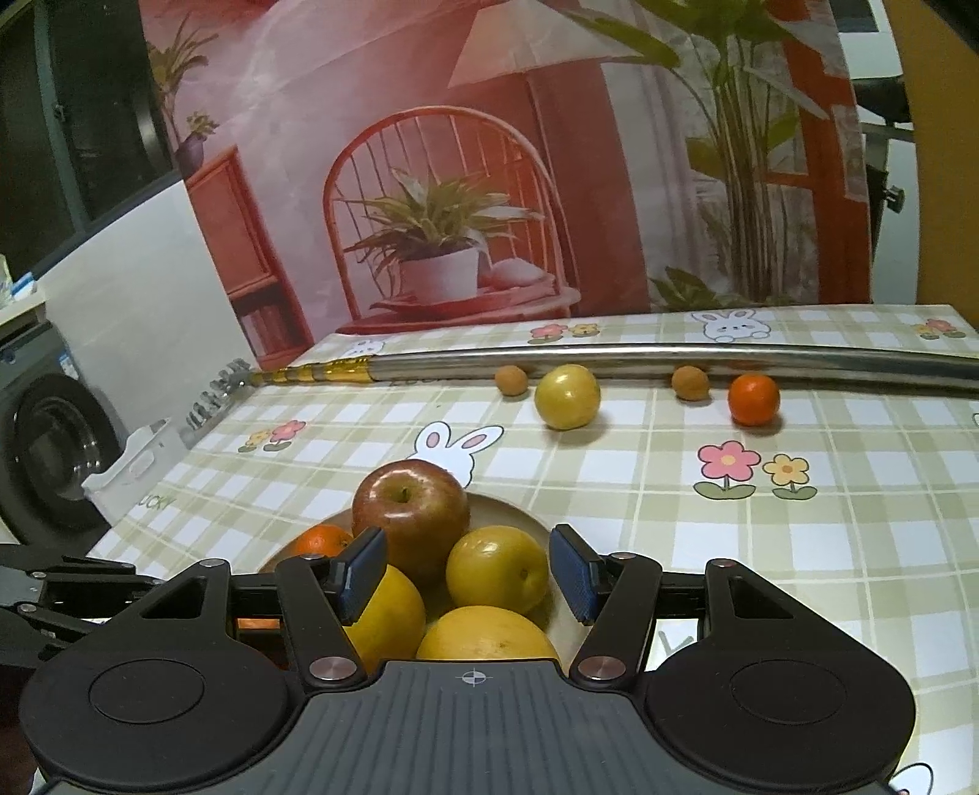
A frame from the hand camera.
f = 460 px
Input: How wide does the yellow-green fruit @ (566, 395) measure? No need to be exact.
Output: 5 centimetres
Input: Distance from camera: which is greater, the yellow fruit @ (497, 567) or the yellow-green fruit @ (566, 395)?
Output: The yellow-green fruit
